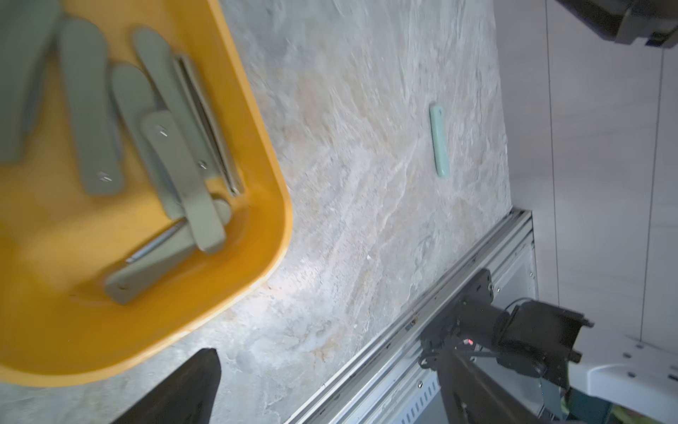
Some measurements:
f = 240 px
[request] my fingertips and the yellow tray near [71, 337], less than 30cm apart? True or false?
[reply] True
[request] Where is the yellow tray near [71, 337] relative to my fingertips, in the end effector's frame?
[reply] 15.0cm to the left, 2.9cm down and 3.2cm forward
